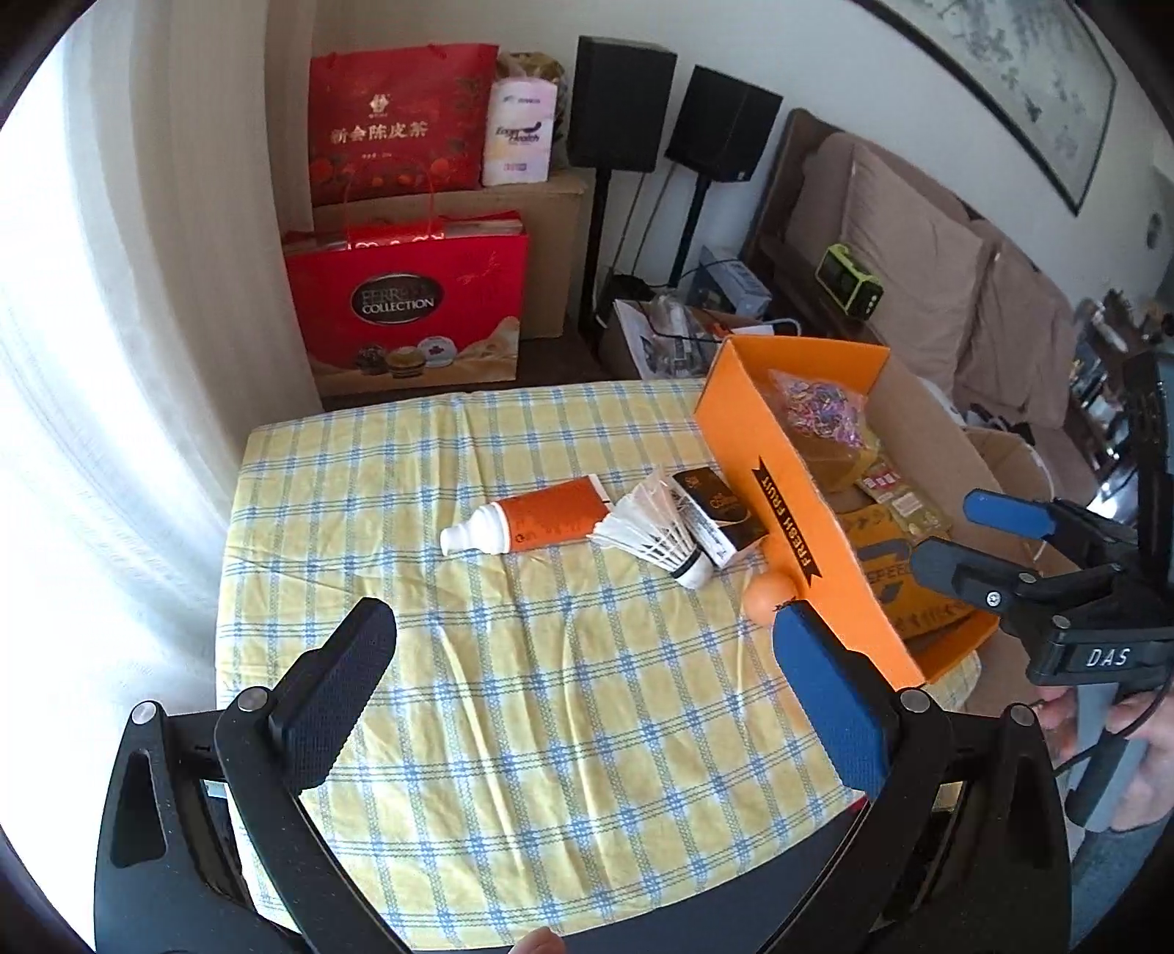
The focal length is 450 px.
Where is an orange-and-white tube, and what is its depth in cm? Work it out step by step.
Location: (556, 514)
Edge pixels: (518, 496), (532, 548)
Span in pixels = √((532 − 518)² + (548 − 496)²) = 54 px
Actual span ≈ 3.5 cm
Distance from the camera = focal length × actual span ÷ span in pixels = 450 × 3.5 ÷ 54 = 29.2 cm
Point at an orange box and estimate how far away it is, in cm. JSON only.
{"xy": [931, 452], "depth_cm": 37.5}
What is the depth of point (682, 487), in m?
0.31
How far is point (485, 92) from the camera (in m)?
0.40
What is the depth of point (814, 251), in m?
0.83
